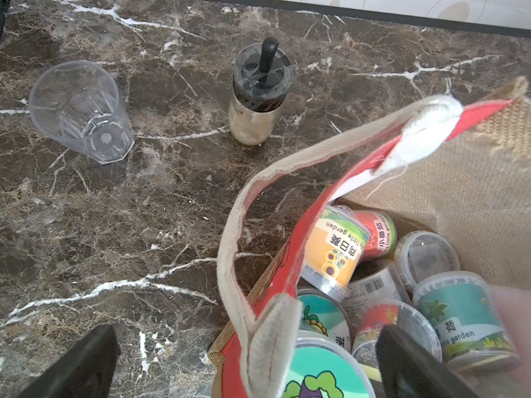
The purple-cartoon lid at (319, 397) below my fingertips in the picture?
Yes

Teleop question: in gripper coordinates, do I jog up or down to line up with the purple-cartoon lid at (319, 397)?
Down

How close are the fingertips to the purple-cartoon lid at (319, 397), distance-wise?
94 mm

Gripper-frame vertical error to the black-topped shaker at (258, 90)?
Up 49 mm

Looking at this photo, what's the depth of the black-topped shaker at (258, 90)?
268 mm

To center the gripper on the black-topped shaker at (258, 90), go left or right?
Right

